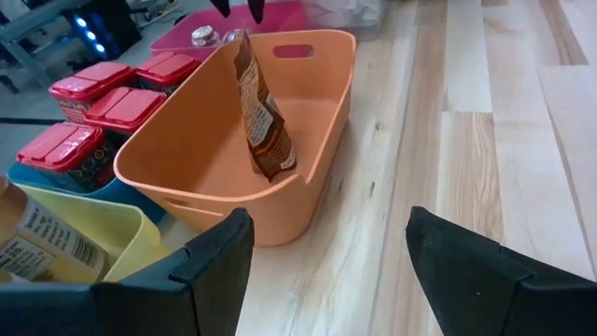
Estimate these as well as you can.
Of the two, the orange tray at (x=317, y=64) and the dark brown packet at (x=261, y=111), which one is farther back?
orange tray
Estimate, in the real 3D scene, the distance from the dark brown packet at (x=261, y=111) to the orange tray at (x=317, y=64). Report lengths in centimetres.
10.0
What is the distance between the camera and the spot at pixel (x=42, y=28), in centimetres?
299.8
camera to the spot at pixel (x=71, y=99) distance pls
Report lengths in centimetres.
27.1
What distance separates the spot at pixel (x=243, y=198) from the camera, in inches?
7.3
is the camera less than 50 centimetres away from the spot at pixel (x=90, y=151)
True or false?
true
